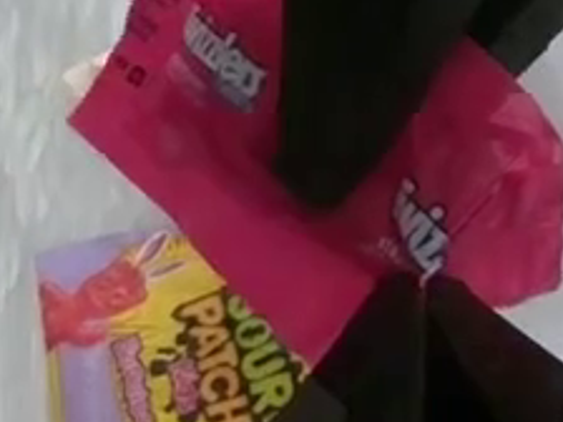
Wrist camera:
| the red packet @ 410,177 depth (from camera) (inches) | 4 |
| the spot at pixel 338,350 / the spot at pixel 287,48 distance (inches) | 2 |
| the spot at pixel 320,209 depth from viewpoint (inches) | 5 |
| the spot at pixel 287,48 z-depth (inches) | 4 |
